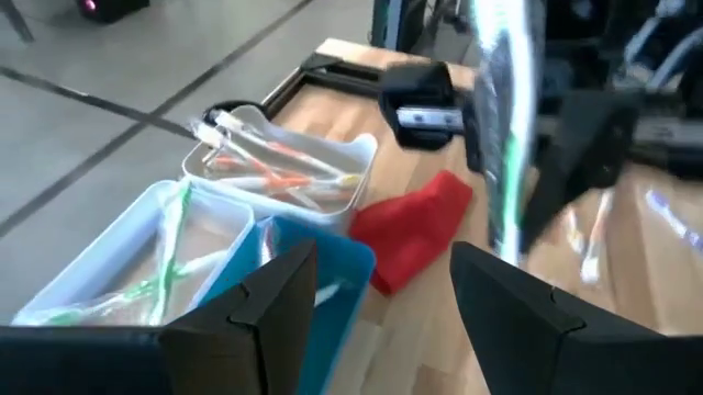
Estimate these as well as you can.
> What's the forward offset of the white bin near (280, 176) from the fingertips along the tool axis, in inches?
~12.1 inches.
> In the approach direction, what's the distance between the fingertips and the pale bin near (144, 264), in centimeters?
~23.3 centimeters.
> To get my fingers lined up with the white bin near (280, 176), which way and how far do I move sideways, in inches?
Left: 3.8 inches.
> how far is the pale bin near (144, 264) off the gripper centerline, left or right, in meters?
Left: 0.234 meters.
